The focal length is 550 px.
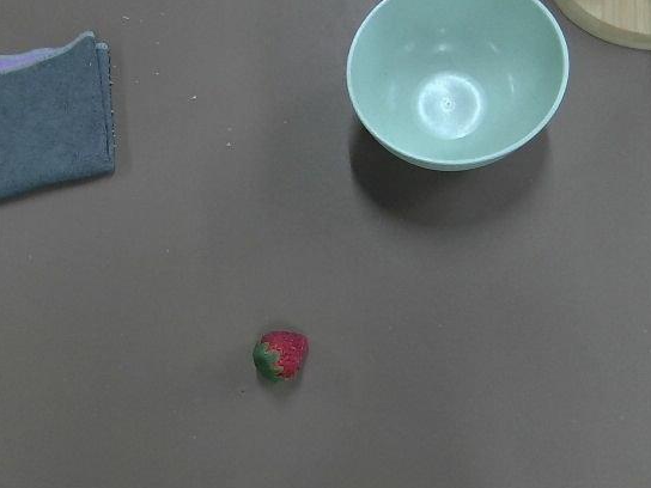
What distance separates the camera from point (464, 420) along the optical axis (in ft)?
1.144

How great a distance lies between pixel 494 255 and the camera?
369 mm

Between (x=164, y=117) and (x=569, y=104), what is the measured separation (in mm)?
299

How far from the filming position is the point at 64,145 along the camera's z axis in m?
0.430

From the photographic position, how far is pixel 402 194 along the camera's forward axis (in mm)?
388

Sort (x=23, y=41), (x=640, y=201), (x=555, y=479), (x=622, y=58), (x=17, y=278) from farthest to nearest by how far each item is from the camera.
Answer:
1. (x=23, y=41)
2. (x=17, y=278)
3. (x=622, y=58)
4. (x=640, y=201)
5. (x=555, y=479)

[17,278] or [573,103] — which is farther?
[17,278]

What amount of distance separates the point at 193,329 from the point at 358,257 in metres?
0.127

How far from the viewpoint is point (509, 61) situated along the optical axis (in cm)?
37.4

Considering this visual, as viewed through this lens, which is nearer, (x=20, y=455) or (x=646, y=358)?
(x=646, y=358)

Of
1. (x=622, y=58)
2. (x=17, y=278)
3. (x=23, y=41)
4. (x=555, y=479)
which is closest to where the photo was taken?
(x=555, y=479)

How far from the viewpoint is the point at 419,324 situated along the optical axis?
0.366 metres

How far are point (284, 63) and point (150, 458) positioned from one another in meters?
0.303

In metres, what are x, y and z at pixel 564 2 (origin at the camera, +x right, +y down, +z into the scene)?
(0.170, -0.172, 0.396)

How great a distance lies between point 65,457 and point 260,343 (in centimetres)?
16.6

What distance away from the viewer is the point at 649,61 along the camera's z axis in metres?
0.383

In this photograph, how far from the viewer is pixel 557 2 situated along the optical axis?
401mm

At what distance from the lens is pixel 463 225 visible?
0.377 metres

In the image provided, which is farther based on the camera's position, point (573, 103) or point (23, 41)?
point (23, 41)

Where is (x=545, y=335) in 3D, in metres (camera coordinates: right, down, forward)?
(0.137, 0.057, 0.353)

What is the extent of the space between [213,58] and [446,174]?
0.208 m

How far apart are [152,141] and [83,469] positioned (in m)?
0.243

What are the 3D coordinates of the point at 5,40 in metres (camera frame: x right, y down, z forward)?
(-0.286, -0.182, 0.478)
